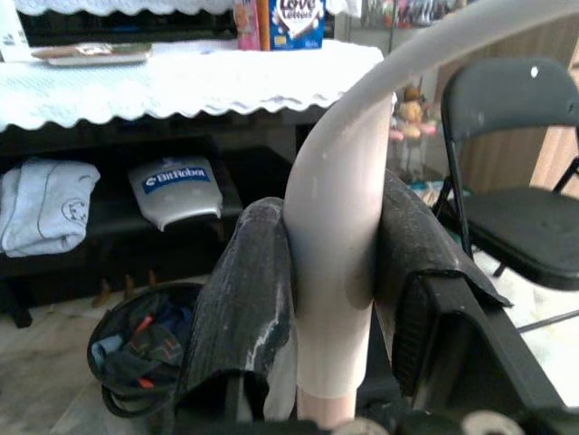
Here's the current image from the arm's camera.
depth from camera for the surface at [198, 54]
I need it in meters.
roughly 0.752 meters
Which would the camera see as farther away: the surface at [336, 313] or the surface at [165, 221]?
the surface at [165, 221]
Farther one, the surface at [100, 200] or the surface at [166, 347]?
the surface at [100, 200]
